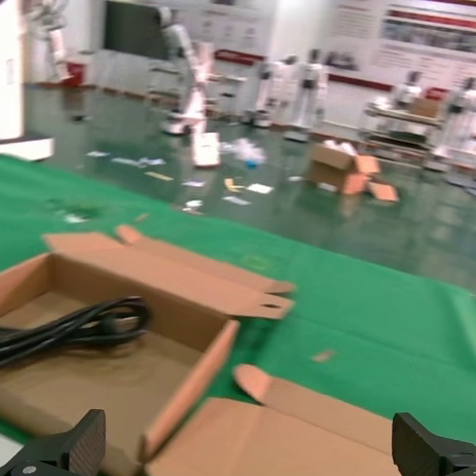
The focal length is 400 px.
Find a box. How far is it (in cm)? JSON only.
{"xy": [336, 169], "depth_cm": 415.6}
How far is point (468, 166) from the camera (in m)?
5.660
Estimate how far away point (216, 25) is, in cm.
632.5
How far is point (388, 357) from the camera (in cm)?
49.7
